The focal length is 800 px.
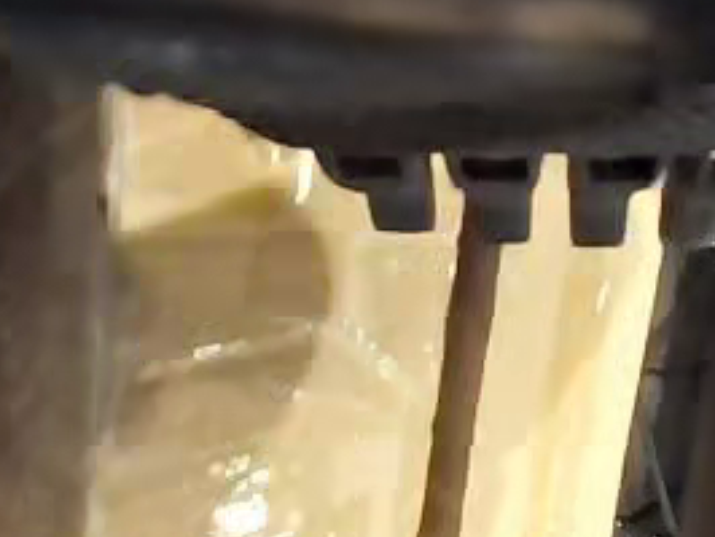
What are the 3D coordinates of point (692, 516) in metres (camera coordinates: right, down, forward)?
(0.027, 0.021, 0.063)

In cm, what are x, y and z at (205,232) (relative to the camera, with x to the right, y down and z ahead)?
(-3.9, -1.0, 23.4)

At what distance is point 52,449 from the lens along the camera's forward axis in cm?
23.6

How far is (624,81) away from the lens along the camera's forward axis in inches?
2.28

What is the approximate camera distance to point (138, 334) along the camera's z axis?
229 mm

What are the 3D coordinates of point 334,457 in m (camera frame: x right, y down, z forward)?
(-0.007, 0.067, 0.295)

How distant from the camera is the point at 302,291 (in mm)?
264

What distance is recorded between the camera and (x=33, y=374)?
233 mm

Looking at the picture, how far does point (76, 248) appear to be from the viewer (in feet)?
0.715

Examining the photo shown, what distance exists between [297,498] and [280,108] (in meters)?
0.234

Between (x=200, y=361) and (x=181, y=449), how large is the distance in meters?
0.026

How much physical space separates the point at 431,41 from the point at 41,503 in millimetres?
219

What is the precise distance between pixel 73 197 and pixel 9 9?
158 millimetres

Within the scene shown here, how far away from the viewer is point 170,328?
0.774ft

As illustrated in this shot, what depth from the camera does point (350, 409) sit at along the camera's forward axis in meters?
0.293

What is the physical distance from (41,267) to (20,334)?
0.020m

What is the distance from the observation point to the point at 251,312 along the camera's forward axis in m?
0.252
